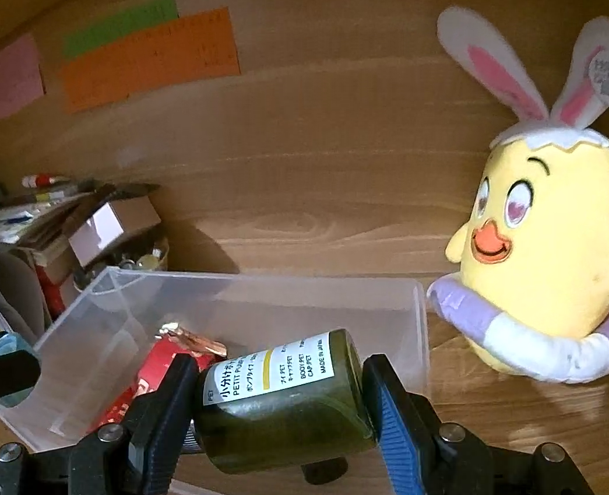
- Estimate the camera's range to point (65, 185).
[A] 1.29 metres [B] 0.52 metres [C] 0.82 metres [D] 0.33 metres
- D
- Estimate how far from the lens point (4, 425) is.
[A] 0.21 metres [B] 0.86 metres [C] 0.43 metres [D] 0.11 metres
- A
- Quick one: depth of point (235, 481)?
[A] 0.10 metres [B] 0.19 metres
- B
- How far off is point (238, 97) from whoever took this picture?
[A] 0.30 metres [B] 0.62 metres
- A
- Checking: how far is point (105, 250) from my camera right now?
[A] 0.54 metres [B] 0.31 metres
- B
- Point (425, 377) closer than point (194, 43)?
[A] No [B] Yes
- B
